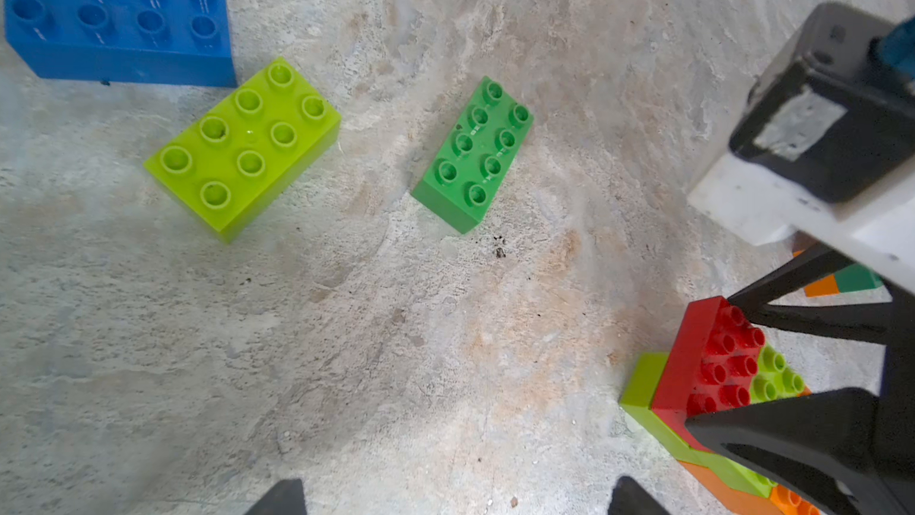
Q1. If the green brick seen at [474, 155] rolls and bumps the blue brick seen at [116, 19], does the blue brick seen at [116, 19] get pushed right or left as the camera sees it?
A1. left

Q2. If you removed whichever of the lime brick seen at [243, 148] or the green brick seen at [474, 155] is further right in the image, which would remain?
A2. the lime brick

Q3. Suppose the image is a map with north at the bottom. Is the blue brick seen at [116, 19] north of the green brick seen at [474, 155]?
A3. no

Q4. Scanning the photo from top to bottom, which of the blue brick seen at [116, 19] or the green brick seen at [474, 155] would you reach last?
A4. the green brick

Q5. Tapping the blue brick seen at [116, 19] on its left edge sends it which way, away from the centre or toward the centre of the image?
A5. toward the centre

